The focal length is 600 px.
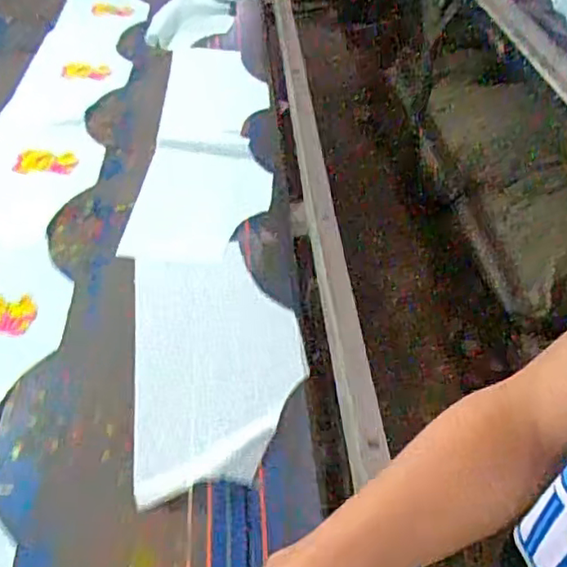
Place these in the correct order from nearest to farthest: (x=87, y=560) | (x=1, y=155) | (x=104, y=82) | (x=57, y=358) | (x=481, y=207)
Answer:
(x=87, y=560) → (x=57, y=358) → (x=1, y=155) → (x=104, y=82) → (x=481, y=207)

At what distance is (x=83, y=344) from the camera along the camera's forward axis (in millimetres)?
638

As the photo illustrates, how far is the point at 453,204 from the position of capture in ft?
4.051

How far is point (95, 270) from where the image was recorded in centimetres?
70.9

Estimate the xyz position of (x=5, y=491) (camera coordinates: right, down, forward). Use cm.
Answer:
(-23.8, 17.8, 51.5)

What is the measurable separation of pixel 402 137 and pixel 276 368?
828mm

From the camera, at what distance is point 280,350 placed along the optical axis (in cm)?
65.1

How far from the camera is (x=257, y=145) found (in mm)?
1015

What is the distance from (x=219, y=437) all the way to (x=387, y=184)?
2.771ft

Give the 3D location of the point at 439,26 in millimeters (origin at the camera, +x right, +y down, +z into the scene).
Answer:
(472, -779, 1825)

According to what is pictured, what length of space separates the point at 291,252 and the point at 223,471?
0.326 metres

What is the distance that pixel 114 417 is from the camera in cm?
58.6

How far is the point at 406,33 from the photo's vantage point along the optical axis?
1.682m

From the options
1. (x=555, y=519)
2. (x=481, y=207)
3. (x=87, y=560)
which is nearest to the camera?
(x=555, y=519)

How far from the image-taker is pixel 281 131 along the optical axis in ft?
3.310

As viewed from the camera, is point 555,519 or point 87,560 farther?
point 87,560

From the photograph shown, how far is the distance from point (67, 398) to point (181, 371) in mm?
114

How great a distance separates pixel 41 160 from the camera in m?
0.848

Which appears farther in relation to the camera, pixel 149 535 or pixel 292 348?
pixel 292 348

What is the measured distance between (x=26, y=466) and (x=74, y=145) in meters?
0.497

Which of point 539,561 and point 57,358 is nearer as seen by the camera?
point 539,561

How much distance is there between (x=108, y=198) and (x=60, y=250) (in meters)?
0.132

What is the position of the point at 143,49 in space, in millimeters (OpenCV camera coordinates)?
(-263, -439, 1128)
